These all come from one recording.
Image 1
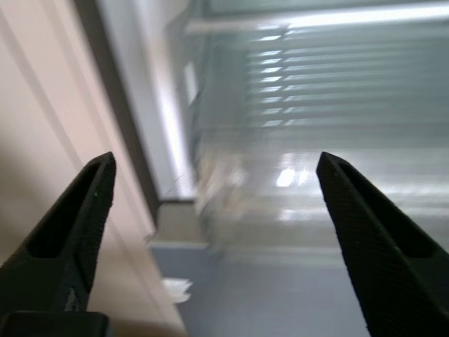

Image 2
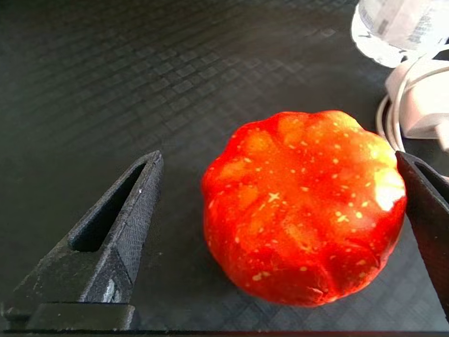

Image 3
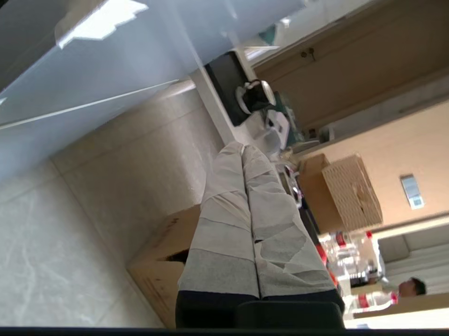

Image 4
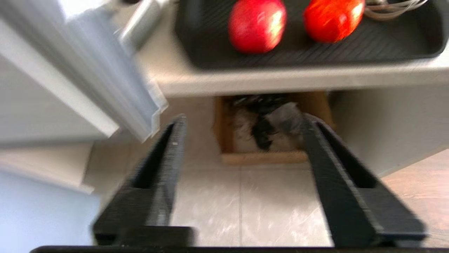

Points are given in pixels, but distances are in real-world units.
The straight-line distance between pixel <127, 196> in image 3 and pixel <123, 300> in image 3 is 52.1 cm.
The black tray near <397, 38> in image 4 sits 35.1 cm from the camera.
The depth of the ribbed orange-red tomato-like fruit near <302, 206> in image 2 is 9.8 cm.
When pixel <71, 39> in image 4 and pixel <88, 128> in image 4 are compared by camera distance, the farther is pixel <88, 128> in image 4.
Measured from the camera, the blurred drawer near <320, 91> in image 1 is 33.9 cm away.
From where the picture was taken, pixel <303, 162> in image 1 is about 38.0 cm away.
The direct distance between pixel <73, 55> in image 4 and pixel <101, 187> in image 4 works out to 110.7 cm.
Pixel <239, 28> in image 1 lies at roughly 29.0 cm from the camera.
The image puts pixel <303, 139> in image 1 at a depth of 36.6 cm.
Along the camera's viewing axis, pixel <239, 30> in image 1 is 29.2 cm out.
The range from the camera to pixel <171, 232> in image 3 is 170.4 cm.
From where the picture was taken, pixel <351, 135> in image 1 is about 36.5 cm away.
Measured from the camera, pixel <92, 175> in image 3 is 145.2 cm away.
